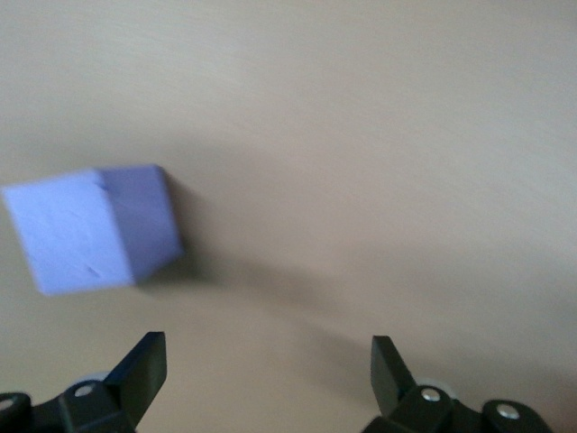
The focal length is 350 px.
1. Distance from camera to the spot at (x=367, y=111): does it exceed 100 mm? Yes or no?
yes
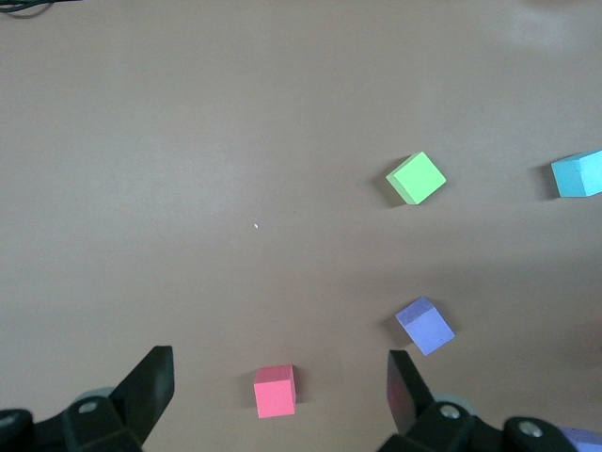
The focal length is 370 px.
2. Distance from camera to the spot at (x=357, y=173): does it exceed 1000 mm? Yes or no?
no
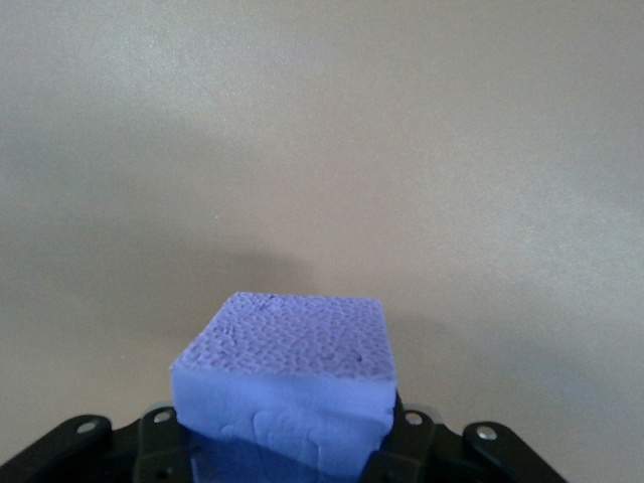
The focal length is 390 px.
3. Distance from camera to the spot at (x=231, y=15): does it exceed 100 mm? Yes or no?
yes
